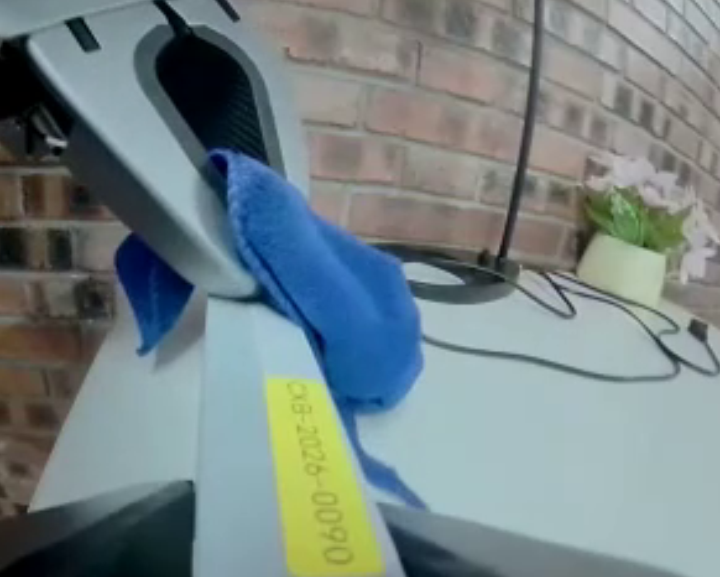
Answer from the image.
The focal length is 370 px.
Guess how far the strip seen at 325,484 is from the lens.
A: 147mm
B: 73mm

B

Along the optical axis, what's the offset from the surface at 171,352 to the surface at 1,459?
A: 399mm
B: 279mm
C: 572mm
D: 195mm

D

What distance is the surface at 11,236 from the camera at?
A: 132mm
B: 89mm
C: 196mm
D: 290mm

D

Camera distance of the surface at 288,323?
A: 56mm
B: 109mm
C: 409mm
D: 211mm

B

I want the depth gap: how far behind the surface at 372,560 is the surface at 515,48?
A: 646mm
B: 372mm
C: 1123mm

B

